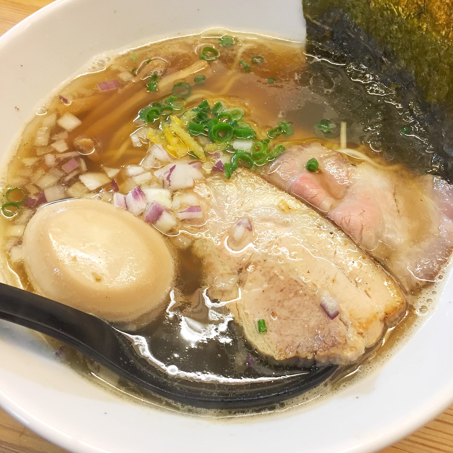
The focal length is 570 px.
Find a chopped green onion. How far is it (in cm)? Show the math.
Pixel: (281, 130)
Endpoints: (267, 134), (291, 126)
Span in the image = sqrt((291 - 267)**2 + (134 - 126)**2) = 25 px
Actual span ~ 1.1 cm
Depth = focal length * actual span / span in the image = 570 * 1.1 / 25 = 25.1 cm
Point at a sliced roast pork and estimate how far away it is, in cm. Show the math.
Pixel: (290, 274)
Endpoints: (194, 190), (375, 343)
Span in the image = sqrt((375 - 194)**2 + (343 - 190)**2) = 237 px
Actual span ~ 8.0 cm
Depth = focal length * actual span / span in the image = 570 * 8.0 / 237 = 19.2 cm
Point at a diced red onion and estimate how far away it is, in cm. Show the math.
Pixel: (178, 175)
Endpoints: (155, 177), (202, 175)
Span in the image = sqrt((202 - 155)**2 + (177 - 175)**2) = 47 px
Actual span ~ 1.8 cm
Depth = focal length * actual span / span in the image = 570 * 1.8 / 47 = 21.8 cm
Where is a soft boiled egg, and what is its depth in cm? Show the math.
Pixel: (97, 258)
Endpoints: (26, 230), (168, 288)
Span in the image = sqrt((168 - 26)**2 + (288 - 230)**2) = 153 px
Actual span ~ 5.1 cm
Depth = focal length * actual span / span in the image = 570 * 5.1 / 153 = 19.0 cm
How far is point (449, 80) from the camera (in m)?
0.214
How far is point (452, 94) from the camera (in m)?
0.215
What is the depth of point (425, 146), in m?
0.232
